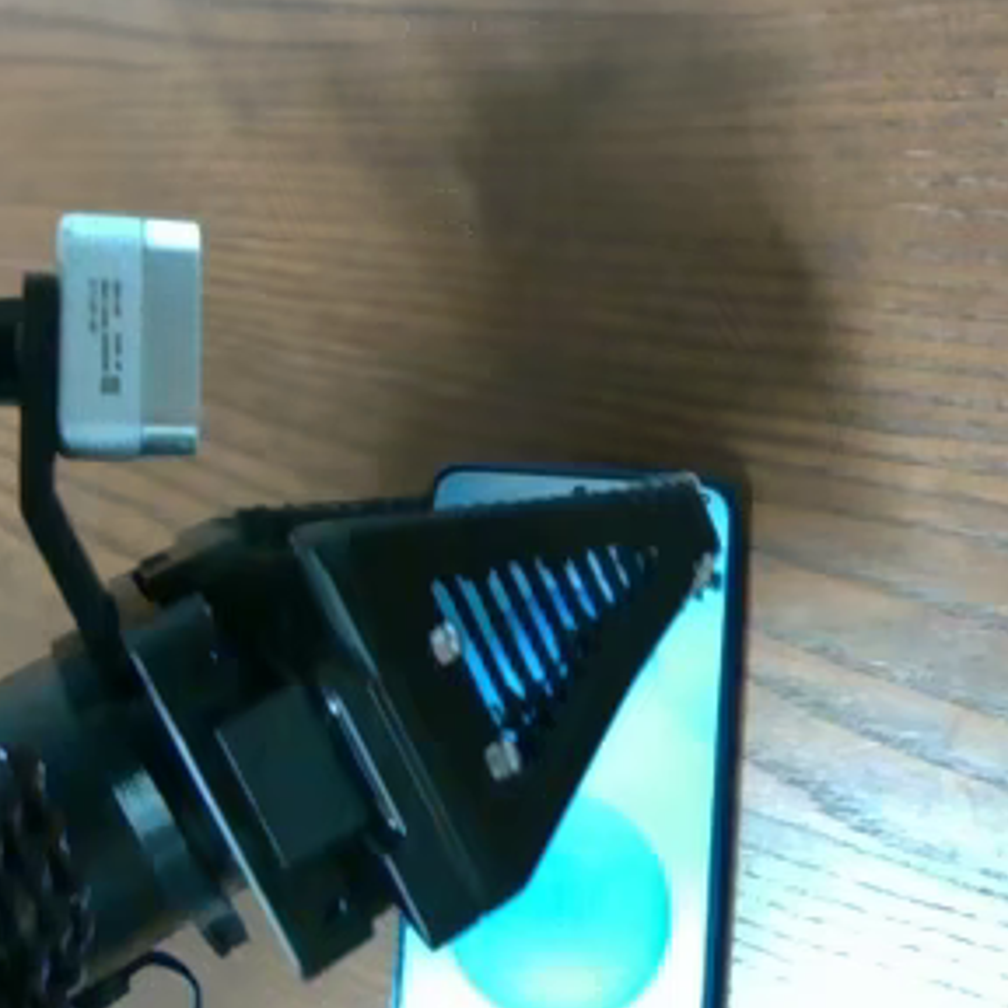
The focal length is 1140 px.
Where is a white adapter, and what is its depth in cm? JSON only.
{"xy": [131, 260], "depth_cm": 19.8}
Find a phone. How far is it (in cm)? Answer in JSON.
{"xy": [589, 964], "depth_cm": 27.2}
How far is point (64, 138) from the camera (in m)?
0.423
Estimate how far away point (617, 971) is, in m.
0.268
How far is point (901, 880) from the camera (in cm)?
24.4
